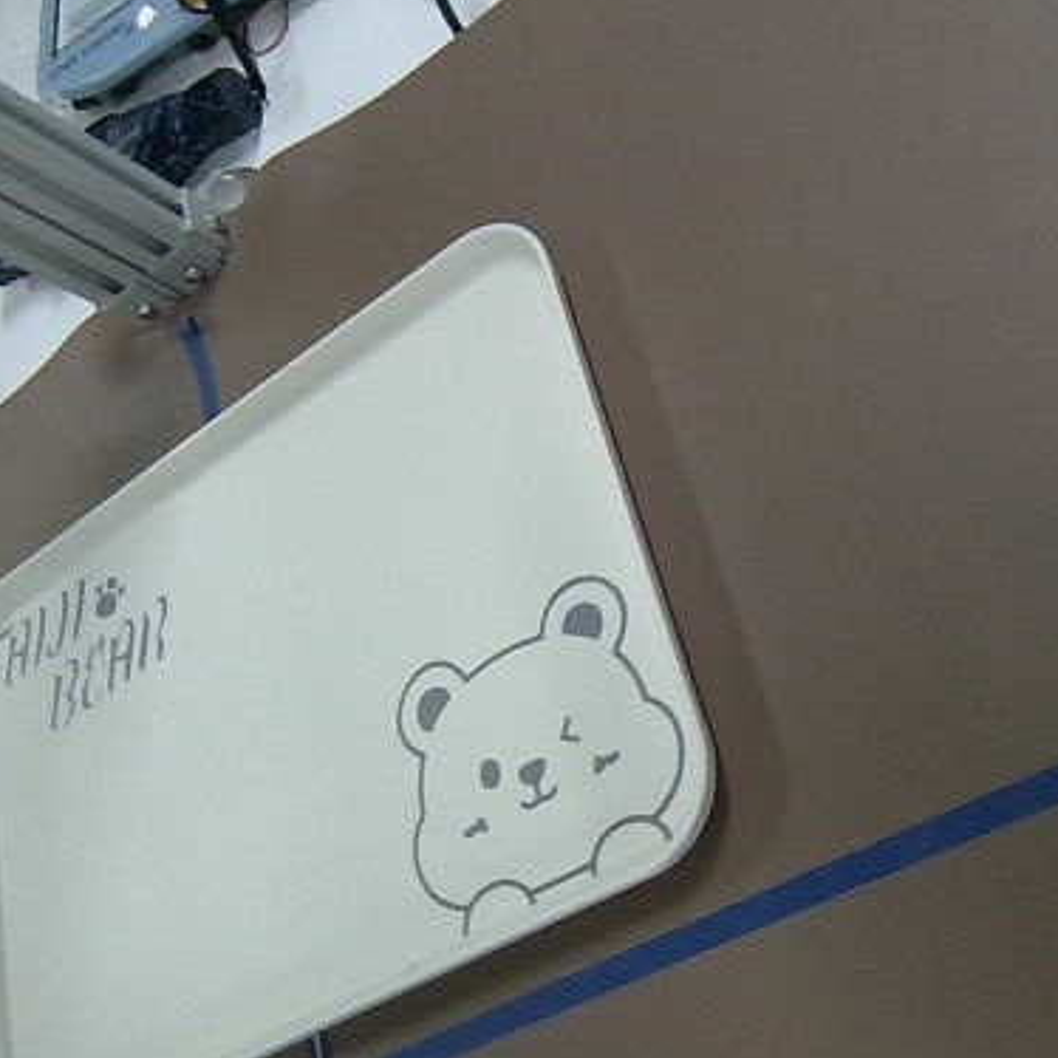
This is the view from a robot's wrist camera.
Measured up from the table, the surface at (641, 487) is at 0.0cm.
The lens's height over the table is 35.9cm.
